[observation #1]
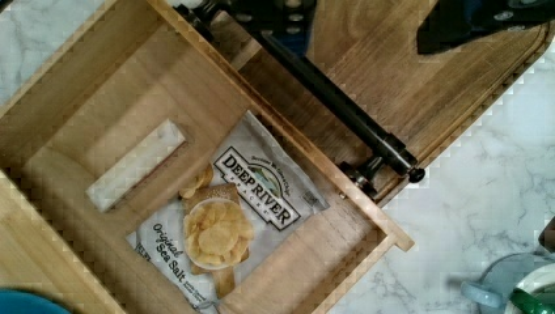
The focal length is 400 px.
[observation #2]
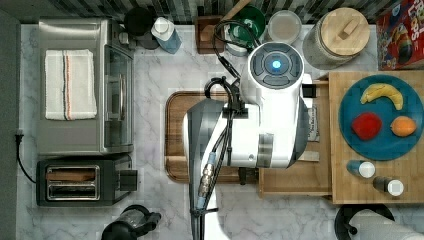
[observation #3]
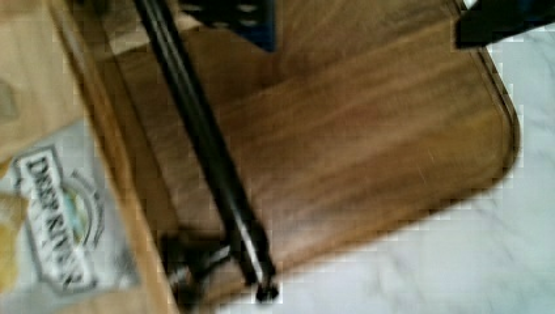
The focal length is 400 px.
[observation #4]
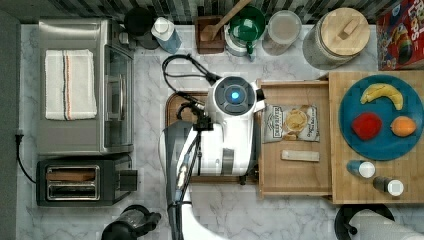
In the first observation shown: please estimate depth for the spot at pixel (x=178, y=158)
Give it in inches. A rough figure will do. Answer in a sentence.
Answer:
Judging by eye, the spot at pixel (x=178, y=158) is 18 inches from the camera.
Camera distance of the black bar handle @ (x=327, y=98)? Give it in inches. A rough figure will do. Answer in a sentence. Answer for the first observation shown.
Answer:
From the lens, the black bar handle @ (x=327, y=98) is about 15 inches away.
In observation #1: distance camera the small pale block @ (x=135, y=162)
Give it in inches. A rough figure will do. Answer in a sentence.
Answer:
The photo places the small pale block @ (x=135, y=162) at a depth of 16 inches.
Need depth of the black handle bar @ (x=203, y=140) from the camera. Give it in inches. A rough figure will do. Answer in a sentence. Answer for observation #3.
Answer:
From where the picture was taken, the black handle bar @ (x=203, y=140) is about 11 inches away.
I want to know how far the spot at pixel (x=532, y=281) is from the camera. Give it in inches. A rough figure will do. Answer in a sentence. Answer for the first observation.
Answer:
The distance from the camera to the spot at pixel (x=532, y=281) comes out to 14 inches.
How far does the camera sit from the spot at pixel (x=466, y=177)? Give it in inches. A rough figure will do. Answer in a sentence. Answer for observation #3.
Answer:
From where the picture was taken, the spot at pixel (x=466, y=177) is about 14 inches away.
